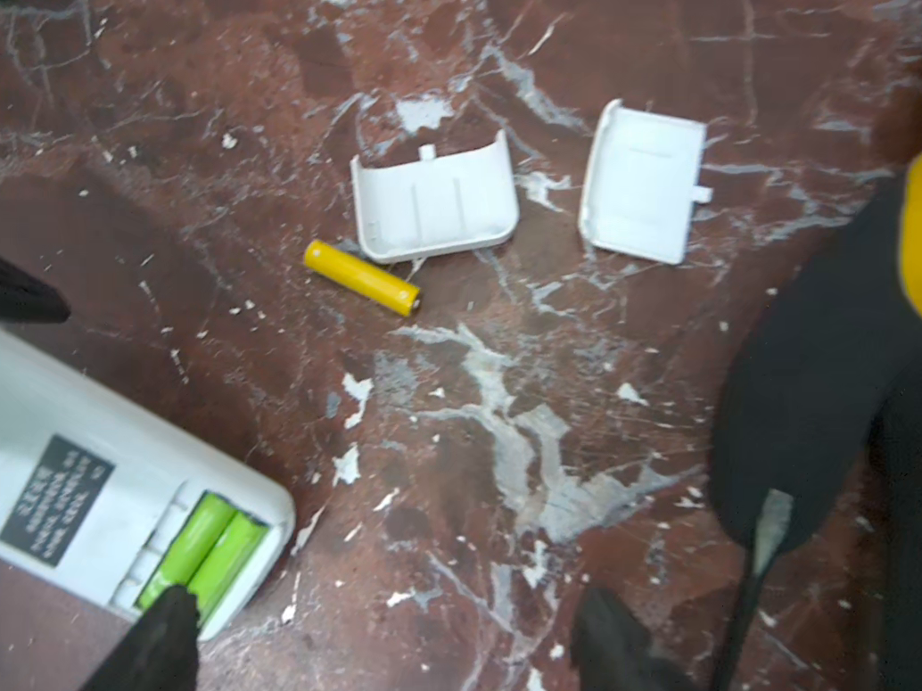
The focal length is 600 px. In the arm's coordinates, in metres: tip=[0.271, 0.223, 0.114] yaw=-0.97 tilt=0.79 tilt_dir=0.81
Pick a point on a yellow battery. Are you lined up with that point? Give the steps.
Yellow battery: at (349, 271)
Where the gripper would land if it went straight down: (438, 540)
Gap right in the picture ≈ -0.027 m
Gap up in the picture ≈ 0.083 m
Picture right, in the arm's axes = (cos(yaw), sin(yaw)) = (cos(-0.97), sin(-0.97)) = (0.565, -0.825)
Picture up, in the arm's axes = (-sin(yaw), cos(yaw)) = (0.825, 0.565)
Move = gap right × picture right + gap up × picture up = -0.027 × (0.565, -0.825) + 0.083 × (0.825, 0.565) = (0.053, 0.069) m
Target = tip + move = (0.271, 0.223) + (0.053, 0.069) = (0.324, 0.292) m
Distance to move = √(0.053² + 0.069²) = 0.087 m
Lined up (within 0.02 m)? 0.087 ≥ 0.02, so no
